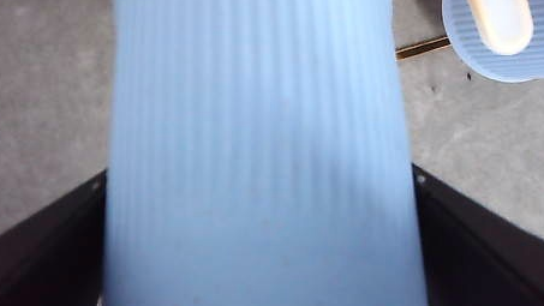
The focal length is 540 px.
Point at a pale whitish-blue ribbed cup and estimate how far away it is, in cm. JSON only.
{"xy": [263, 238], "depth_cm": 8.4}
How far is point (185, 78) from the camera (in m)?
0.10
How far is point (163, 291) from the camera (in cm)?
8.6
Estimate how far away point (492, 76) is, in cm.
29.8
